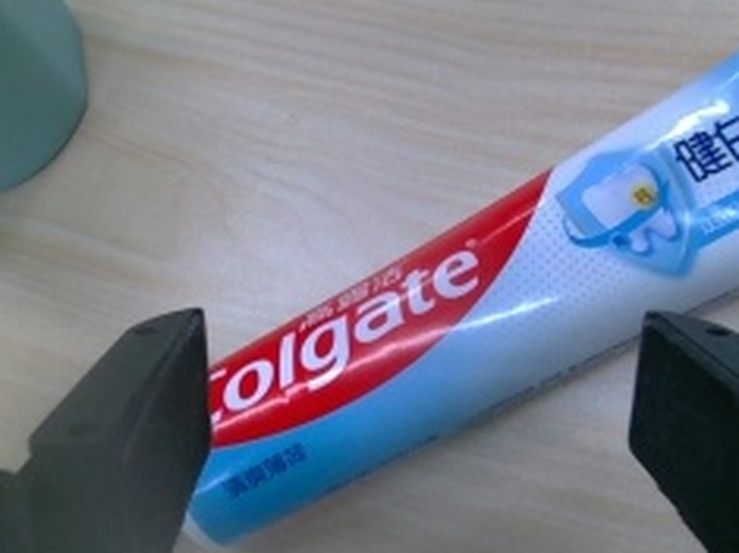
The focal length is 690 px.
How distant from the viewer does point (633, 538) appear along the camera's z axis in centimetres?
15.0

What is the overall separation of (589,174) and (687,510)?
0.082 m

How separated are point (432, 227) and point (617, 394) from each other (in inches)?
2.39

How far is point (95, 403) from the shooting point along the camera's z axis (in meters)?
0.073

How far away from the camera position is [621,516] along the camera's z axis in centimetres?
15.2

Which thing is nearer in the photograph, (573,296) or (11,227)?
(573,296)

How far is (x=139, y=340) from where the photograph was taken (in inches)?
3.55

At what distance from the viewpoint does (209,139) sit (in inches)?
7.66

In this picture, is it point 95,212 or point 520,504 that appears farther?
point 95,212

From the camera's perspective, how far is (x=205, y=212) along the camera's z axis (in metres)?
0.189

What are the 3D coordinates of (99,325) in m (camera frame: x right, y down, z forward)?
(-0.074, 0.013, 0.185)

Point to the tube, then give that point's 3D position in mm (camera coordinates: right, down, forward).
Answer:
(577, 265), at (43, -2, 143)

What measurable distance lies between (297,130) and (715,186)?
105 mm

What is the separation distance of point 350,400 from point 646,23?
126mm

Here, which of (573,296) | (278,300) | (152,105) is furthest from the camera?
(152,105)

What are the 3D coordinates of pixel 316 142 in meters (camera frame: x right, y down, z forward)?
(-0.015, -0.036, 0.189)

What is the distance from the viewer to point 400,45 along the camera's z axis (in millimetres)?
192

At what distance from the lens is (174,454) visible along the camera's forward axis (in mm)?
83
